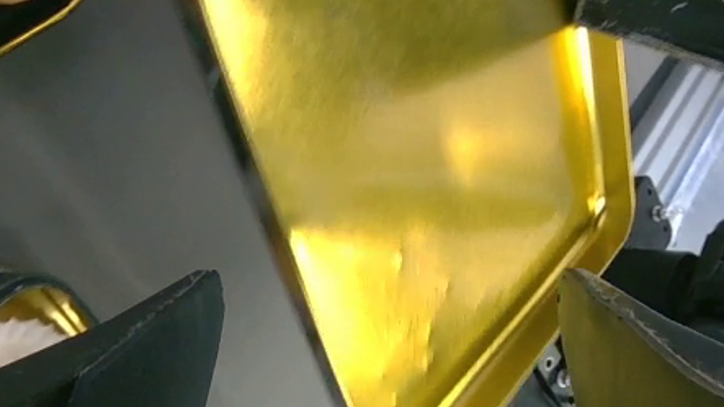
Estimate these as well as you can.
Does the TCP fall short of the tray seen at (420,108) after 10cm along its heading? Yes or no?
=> No
